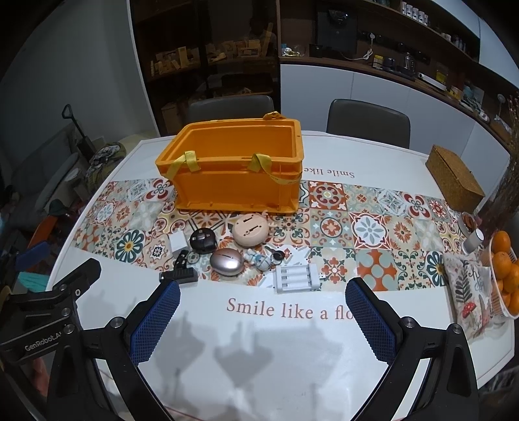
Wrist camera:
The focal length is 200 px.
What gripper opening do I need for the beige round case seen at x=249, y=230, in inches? 2.8 in
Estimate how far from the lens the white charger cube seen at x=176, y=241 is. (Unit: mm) 378 mm
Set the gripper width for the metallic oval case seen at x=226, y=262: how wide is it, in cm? 6.2 cm
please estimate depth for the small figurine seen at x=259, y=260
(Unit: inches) 13.6 in
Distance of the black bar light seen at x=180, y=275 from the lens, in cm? 32.7 cm
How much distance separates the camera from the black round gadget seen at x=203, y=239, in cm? 37.4 cm
